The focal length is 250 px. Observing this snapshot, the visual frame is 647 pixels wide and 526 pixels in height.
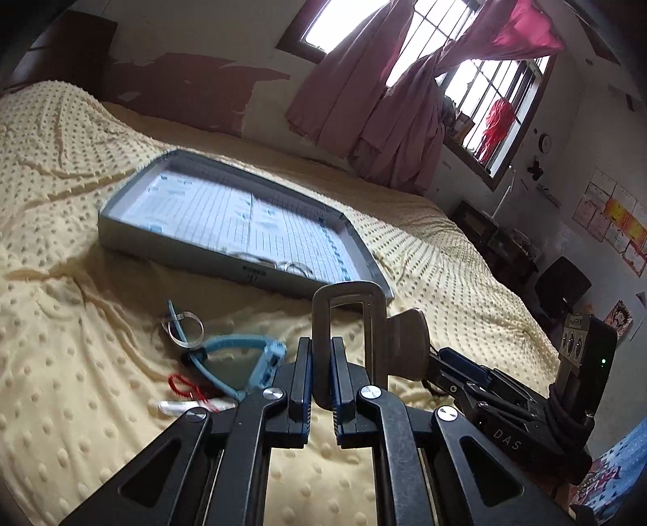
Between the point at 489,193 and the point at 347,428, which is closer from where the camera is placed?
the point at 347,428

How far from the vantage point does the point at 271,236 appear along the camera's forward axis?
0.334m

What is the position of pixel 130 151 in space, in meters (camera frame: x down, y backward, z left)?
(-0.218, -0.284, 0.317)

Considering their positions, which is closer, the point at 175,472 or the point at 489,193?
the point at 175,472

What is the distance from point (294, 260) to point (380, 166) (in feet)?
3.691

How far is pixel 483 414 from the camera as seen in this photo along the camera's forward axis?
0.361 feet

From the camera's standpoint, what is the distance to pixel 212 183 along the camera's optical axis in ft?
1.173

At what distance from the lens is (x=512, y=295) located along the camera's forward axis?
65.0cm

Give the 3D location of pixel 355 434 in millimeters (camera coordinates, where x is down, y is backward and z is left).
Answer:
(47, -67, -11)

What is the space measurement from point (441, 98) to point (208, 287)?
1.566 metres

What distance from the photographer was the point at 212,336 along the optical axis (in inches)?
7.56

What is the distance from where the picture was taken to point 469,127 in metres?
1.156

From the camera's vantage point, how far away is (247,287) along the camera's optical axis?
0.765ft

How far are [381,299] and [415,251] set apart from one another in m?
0.532

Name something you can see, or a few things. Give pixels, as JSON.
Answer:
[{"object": "red cord", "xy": [186, 385]}, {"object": "clear band", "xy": [181, 327]}, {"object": "blue watch", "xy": [258, 359]}]

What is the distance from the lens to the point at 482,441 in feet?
0.167

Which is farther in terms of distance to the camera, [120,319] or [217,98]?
[217,98]

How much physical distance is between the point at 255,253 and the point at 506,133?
6.521ft
